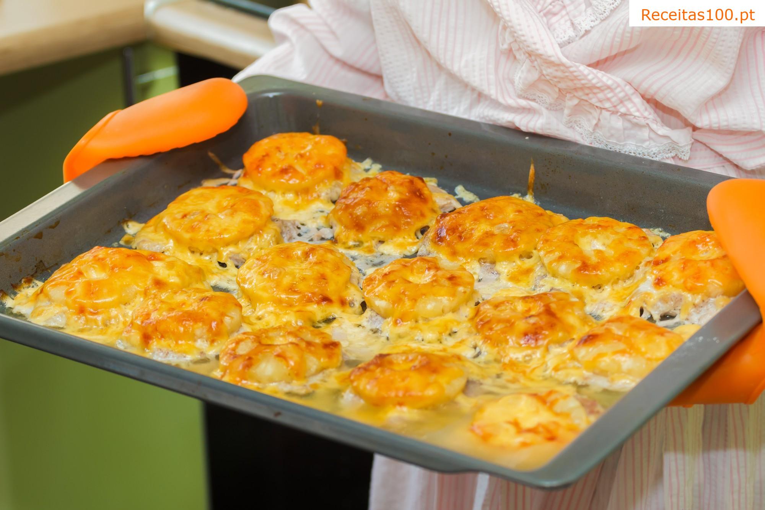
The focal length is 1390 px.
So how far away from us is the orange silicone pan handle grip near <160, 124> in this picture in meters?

0.806 meters

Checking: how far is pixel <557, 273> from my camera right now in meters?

0.728 meters

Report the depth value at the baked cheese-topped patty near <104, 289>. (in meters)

0.717 meters

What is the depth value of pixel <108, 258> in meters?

0.734 meters

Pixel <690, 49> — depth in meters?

0.759 meters

